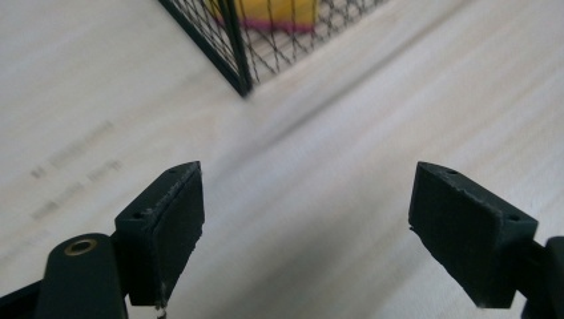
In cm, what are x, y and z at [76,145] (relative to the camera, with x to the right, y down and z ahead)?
(-12.2, -0.8, 16.9)

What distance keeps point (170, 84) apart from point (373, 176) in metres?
0.13

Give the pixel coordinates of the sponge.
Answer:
[266,12]

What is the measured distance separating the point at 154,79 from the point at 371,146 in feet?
0.46

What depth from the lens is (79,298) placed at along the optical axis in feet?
0.16

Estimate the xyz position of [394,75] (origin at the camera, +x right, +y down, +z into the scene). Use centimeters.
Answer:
(6.6, -5.0, 17.0)

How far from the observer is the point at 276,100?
0.555ft

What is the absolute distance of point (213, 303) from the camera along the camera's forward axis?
0.435 ft

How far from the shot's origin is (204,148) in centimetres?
16.2

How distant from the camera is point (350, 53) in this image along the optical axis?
17.8 centimetres

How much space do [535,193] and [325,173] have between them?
102mm

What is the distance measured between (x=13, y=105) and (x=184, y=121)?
11.7 centimetres

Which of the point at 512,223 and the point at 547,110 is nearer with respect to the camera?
the point at 512,223

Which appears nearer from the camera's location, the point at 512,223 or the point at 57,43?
the point at 512,223

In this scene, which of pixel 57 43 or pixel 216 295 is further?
pixel 57 43

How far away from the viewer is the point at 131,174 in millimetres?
160

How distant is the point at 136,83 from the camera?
18.2 cm

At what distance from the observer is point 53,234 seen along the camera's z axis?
0.15 meters
